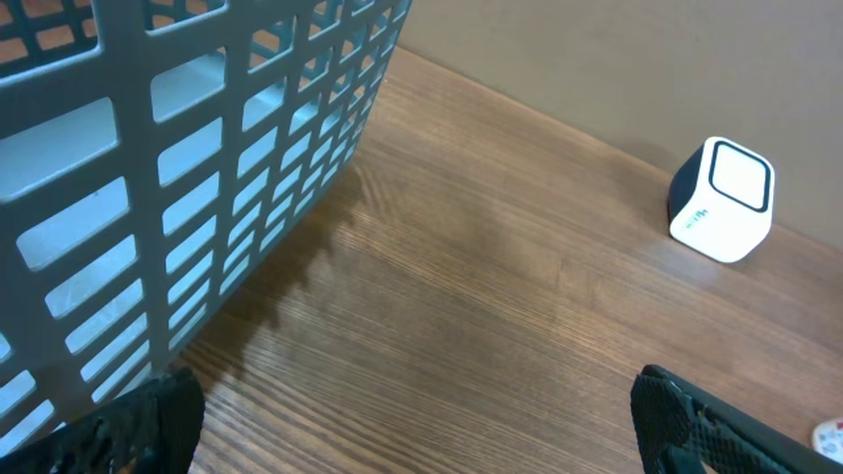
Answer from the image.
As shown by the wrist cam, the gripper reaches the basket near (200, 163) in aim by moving up.
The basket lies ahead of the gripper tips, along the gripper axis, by 5.8 centimetres.
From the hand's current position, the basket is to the left.
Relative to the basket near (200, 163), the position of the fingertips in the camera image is lower.
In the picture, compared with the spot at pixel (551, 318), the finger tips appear lower.
